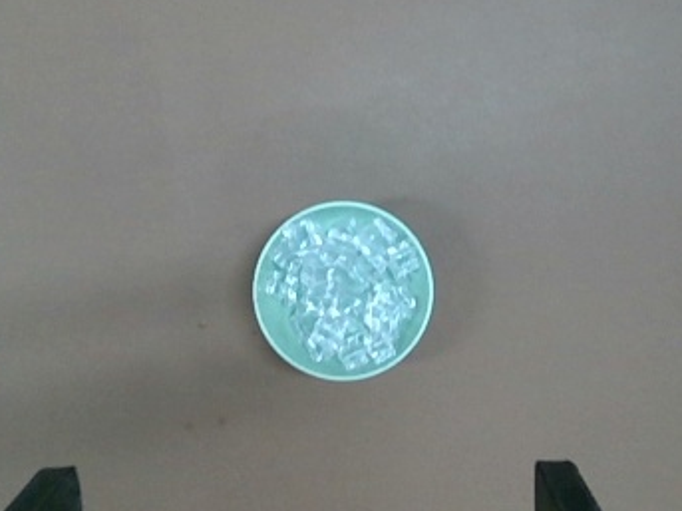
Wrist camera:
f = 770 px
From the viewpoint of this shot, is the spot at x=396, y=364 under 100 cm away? yes
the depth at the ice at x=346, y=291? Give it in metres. 0.593 m
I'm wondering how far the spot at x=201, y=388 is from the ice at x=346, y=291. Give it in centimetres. 15.3 cm
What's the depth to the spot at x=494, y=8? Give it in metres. 0.602 m
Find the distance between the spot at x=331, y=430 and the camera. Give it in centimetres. 64.6 cm
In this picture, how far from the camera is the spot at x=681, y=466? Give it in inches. 25.3 in
